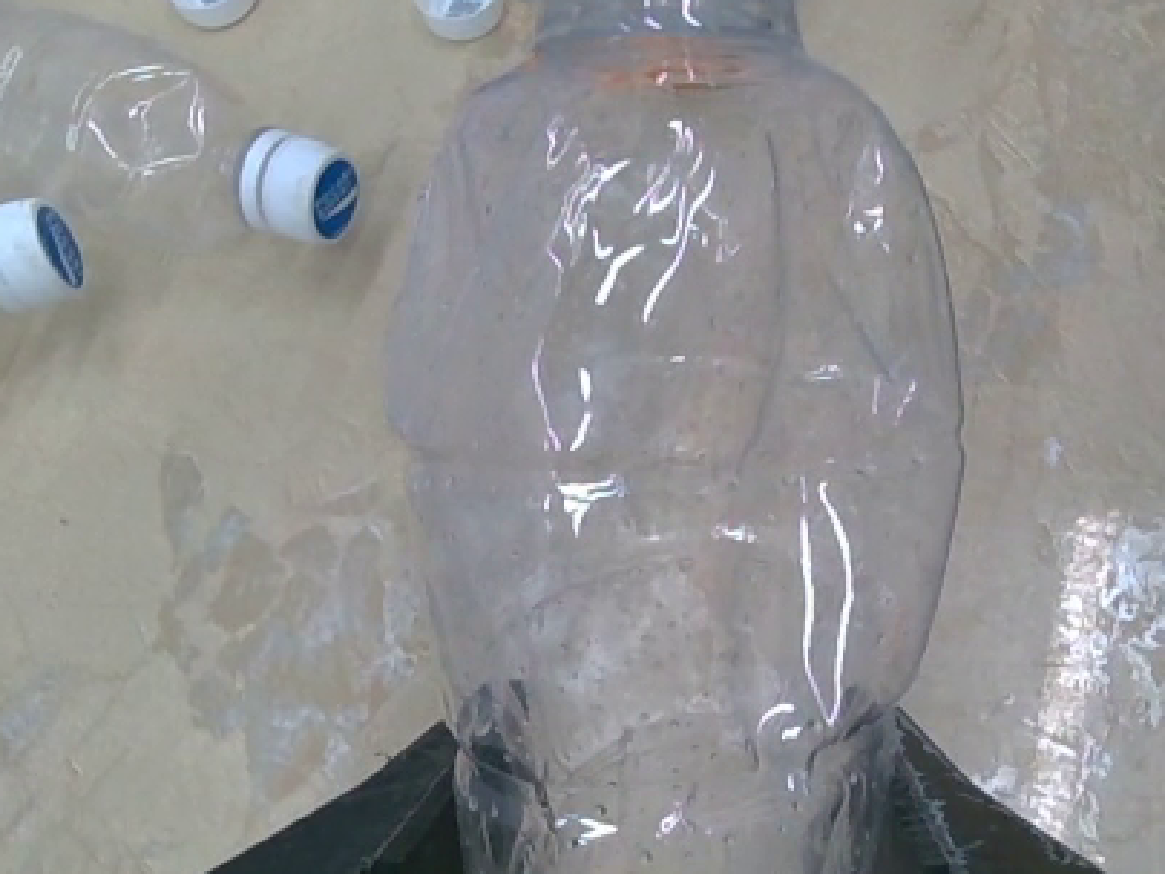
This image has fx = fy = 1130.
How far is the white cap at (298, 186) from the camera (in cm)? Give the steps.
Real size ~ 2.9 cm
Edge pixels: (287, 234), (311, 139)
Apparent size = sqrt((311 - 287)**2 + (234 - 139)**2) = 98 px
Depth = focal length * real size / apparent size = 1130 * 2.9 / 98 = 33.4 cm
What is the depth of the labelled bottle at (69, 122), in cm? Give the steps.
Real size ~ 5.4 cm
Edge pixels: (47, 196), (100, 23)
Apparent size = sqrt((100 - 47)**2 + (196 - 23)**2) = 181 px
Depth = focal length * real size / apparent size = 1130 * 5.4 / 181 = 33.7 cm
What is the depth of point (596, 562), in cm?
8.7
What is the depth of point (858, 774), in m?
0.099
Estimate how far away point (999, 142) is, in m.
0.382
